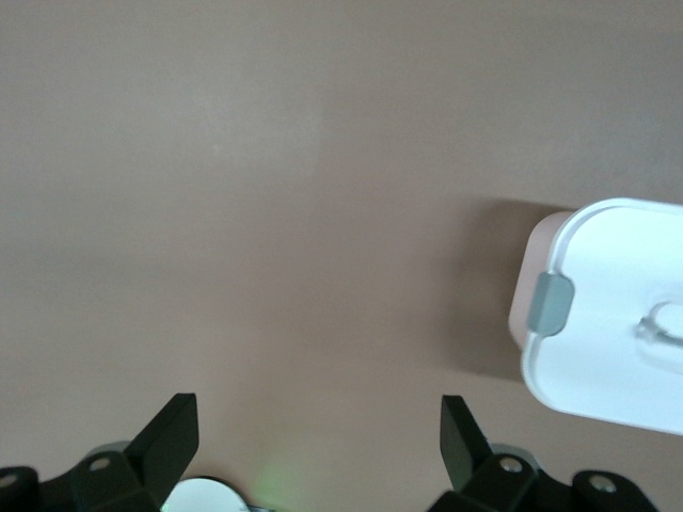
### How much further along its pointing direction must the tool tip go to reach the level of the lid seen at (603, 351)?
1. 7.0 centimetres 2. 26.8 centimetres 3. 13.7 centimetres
2

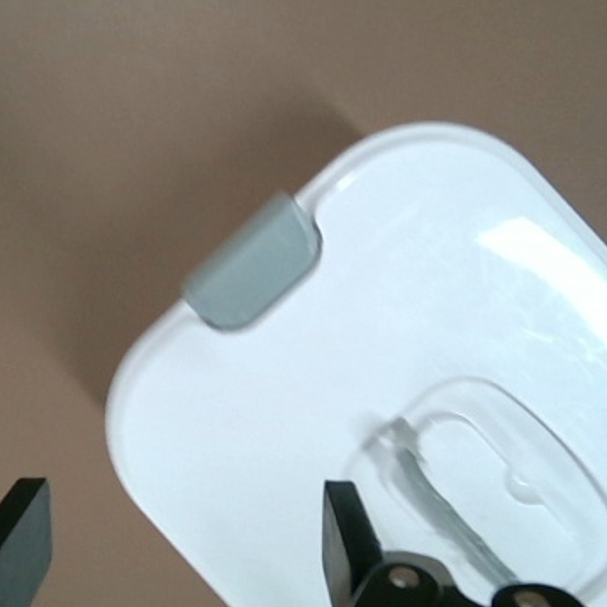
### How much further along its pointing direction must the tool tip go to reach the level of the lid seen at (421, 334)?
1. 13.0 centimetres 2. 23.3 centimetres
1

